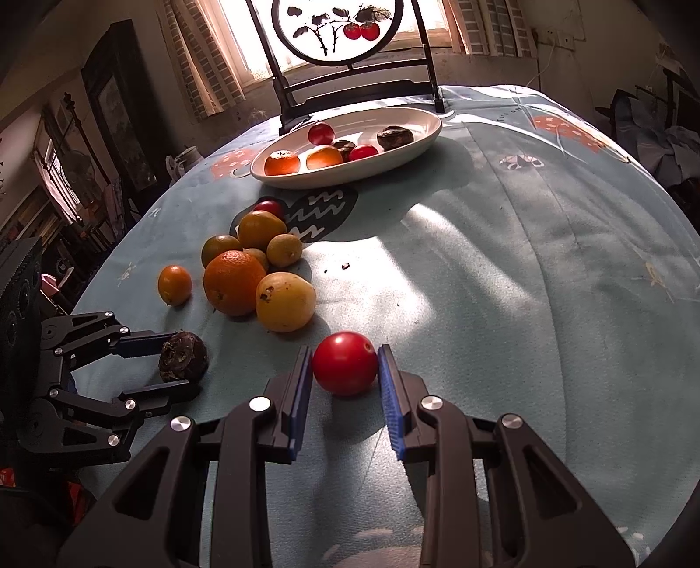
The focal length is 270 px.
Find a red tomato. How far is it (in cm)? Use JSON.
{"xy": [345, 362], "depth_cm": 11.1}
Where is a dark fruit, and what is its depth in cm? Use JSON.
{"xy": [183, 360], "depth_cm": 14.8}
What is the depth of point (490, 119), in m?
0.314
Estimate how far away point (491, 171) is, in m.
0.219
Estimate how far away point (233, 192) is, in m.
0.358
